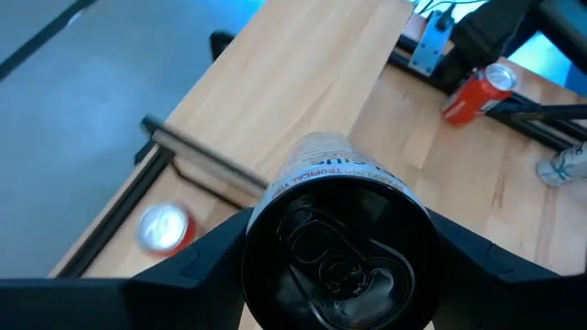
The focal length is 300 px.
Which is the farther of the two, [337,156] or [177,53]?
[177,53]

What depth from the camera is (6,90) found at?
4.445 ft

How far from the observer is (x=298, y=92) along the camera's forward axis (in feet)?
1.259

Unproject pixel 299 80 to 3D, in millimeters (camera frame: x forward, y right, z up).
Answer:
(390, 4, 116)

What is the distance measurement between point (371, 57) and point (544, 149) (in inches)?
17.55

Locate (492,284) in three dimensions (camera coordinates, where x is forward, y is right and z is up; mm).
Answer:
(61, 41, -24)

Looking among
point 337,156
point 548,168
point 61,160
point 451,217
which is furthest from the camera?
point 61,160

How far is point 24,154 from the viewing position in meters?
1.263

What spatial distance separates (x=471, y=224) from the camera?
1.682 ft

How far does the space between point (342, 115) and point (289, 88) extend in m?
0.077

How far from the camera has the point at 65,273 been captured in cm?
39.0

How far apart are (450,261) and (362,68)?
0.377 m

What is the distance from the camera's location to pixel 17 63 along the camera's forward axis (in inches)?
55.59

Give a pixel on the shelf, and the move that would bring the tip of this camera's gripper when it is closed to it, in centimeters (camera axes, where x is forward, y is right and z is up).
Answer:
(302, 69), offset (28.7, -0.2, 15.1)

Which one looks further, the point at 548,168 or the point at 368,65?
the point at 548,168

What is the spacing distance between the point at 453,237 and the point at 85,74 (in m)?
1.807

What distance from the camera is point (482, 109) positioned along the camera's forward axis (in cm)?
51.2

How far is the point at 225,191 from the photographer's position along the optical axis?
0.473m
